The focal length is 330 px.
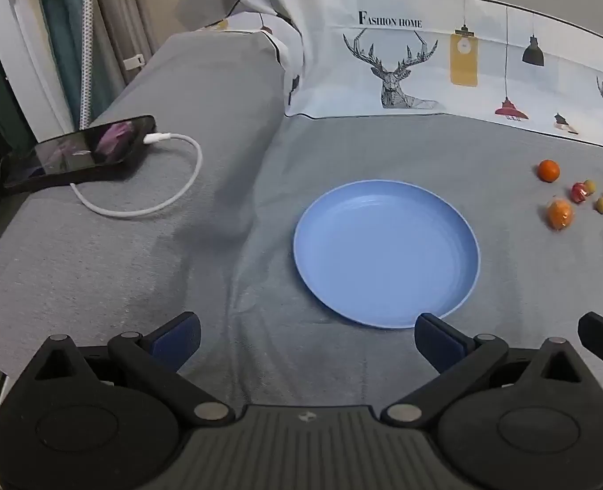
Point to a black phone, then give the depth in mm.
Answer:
(81, 153), 226 mm

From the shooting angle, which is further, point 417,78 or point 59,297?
point 417,78

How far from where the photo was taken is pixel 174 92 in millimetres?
308

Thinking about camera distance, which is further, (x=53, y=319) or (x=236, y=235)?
(x=236, y=235)

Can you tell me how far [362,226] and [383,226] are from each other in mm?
25

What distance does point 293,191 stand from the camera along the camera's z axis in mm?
430

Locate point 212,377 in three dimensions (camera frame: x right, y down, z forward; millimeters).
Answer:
(-67, 99, 225)

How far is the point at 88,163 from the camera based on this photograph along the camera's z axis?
215 mm

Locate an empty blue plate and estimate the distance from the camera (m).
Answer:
(386, 251), 0.349 m

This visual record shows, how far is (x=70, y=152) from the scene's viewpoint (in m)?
0.230

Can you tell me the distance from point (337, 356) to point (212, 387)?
4.60 inches

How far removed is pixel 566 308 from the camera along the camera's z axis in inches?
10.82

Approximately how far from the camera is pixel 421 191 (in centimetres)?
37.7

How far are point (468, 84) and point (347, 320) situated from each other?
1.831ft

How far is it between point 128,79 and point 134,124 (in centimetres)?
60.9

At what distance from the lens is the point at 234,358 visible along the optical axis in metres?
0.265

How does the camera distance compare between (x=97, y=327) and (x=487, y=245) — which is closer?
(x=97, y=327)

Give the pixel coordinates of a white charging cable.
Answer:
(181,194)

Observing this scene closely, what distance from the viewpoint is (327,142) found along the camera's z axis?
500 millimetres

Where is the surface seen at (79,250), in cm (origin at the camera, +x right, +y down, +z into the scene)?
(-14.9, 0.5, 18.5)
